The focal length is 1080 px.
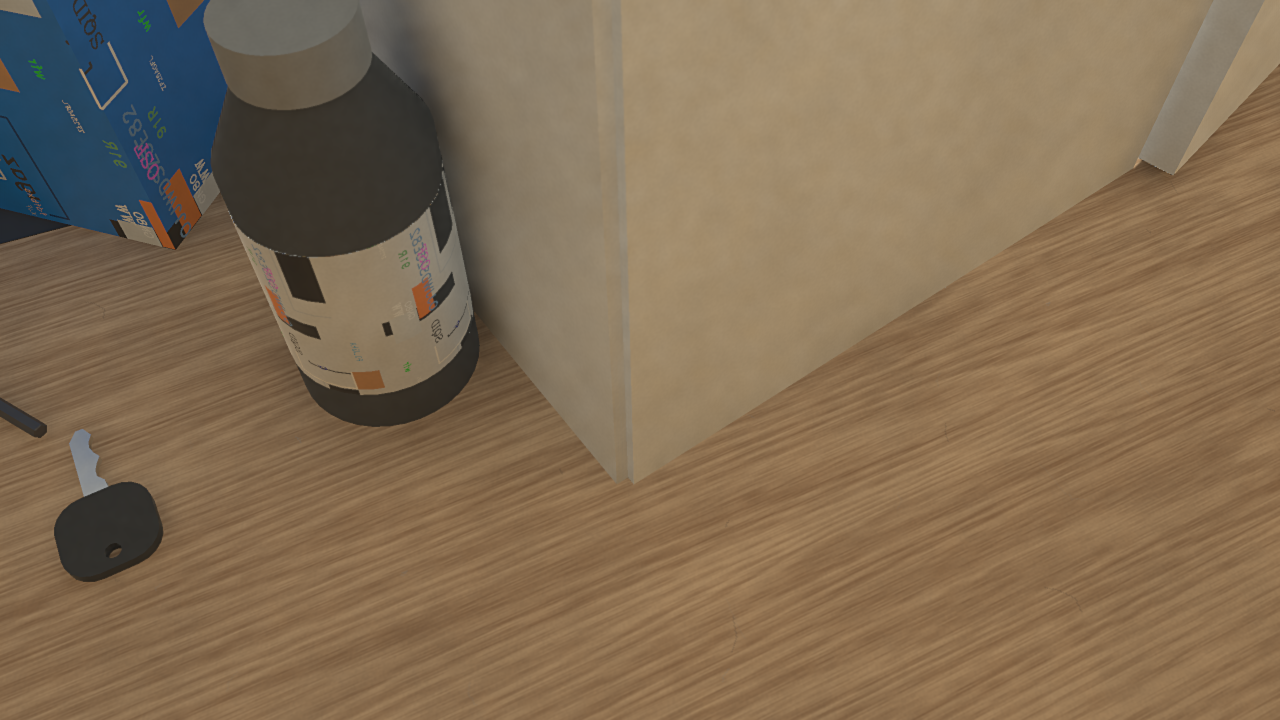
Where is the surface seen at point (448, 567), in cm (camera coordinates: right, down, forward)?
(-4.7, 5.1, 26.3)

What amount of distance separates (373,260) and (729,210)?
8.0 centimetres

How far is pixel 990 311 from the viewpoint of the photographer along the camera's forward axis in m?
0.31

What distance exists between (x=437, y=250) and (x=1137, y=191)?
222mm

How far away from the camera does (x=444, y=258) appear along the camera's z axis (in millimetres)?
259

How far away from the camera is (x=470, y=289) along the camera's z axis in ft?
0.99

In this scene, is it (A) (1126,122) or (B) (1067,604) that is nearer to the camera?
(B) (1067,604)

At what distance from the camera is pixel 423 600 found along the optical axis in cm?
25.8

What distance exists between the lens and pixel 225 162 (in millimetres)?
228

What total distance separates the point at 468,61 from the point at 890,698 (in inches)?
6.52

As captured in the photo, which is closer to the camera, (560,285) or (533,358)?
(560,285)

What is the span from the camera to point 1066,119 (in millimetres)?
289

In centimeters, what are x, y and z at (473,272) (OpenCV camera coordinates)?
(-4.5, -2.4, 29.2)

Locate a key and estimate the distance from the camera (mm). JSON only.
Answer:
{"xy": [104, 521], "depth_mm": 268}

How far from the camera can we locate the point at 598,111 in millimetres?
179

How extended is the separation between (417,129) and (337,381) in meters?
0.07

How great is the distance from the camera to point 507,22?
0.19 m

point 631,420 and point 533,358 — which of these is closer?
point 631,420
